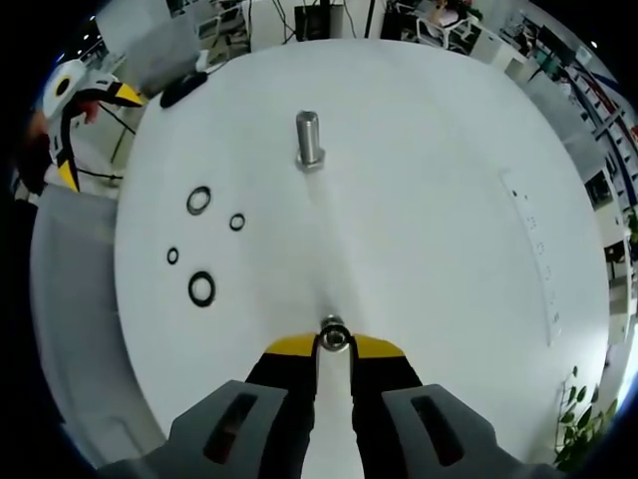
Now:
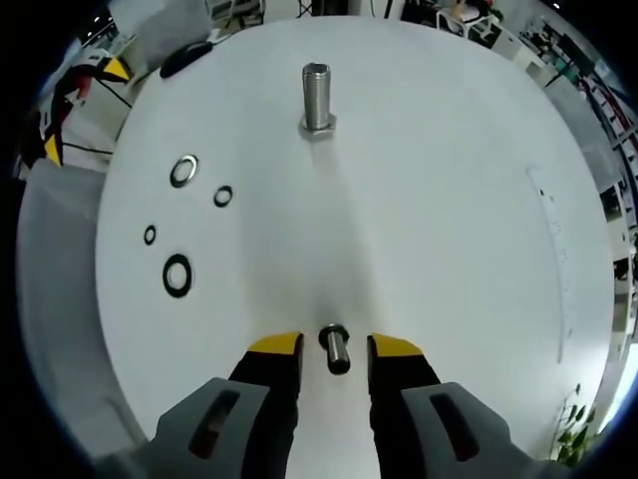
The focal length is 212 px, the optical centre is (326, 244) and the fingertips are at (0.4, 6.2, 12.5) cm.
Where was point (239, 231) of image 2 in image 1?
[252, 251]
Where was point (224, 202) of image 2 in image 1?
[238, 227]
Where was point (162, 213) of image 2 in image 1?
[182, 236]
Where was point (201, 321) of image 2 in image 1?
[225, 327]
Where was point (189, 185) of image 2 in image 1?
[205, 212]
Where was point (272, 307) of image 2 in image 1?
[284, 314]
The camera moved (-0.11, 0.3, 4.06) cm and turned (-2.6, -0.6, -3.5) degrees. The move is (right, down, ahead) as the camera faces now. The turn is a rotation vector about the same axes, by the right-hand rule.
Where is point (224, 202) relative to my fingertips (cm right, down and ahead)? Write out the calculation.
Match in image 1: (238, 227)
Lens distortion: too large to triangulate
Estimated depth ≈ 15.2 cm
Right of the camera ≈ -8.1 cm
Down from the camera ≈ -3.3 cm
Offset = (right, down, depth) − fingertips = (-8.1, -3.3, 15.2) − (0.4, 6.2, 12.5) = (-8.5, -9.5, 2.7) cm
Between the fingers? no
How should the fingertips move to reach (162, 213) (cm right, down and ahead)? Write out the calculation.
Match in image 1: (182, 236)
Lens distortion: too large to triangulate
Estimated depth ≈ 14.9 cm
Right of the camera ≈ -14.9 cm
Down from the camera ≈ -2.8 cm
Offset = (right, down, depth) − fingertips = (-14.9, -2.8, 14.9) − (0.4, 6.2, 12.5) = (-15.3, -9.0, 2.4) cm
Between the fingers? no
